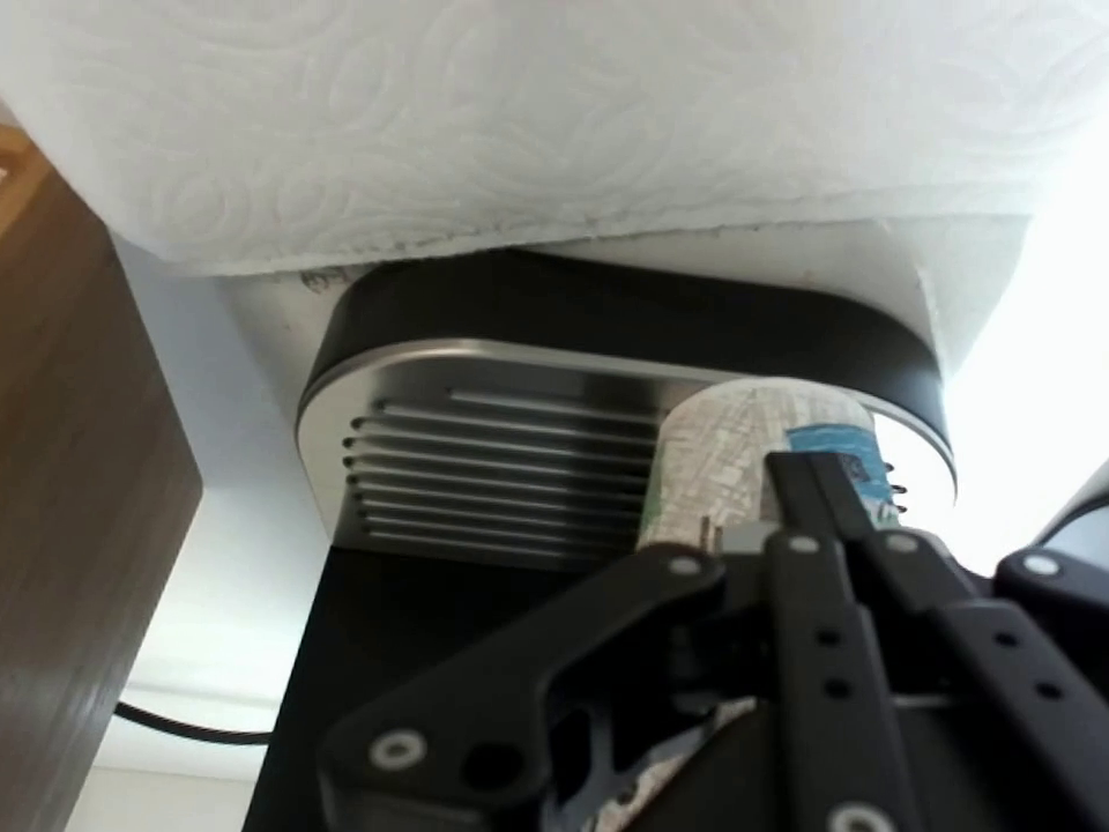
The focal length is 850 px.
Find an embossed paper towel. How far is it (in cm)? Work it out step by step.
Location: (283, 134)
Endpoints: (32, 136), (1071, 136)
Apparent size = 1071 − 32 = 1039 px
True size ≈ 23.9 cm
Depth = focal length × true size ÷ apparent size = 850 × 23.9 ÷ 1039 = 19.6 cm
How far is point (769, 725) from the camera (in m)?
0.091
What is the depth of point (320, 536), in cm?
38.1
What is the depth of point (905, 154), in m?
0.199
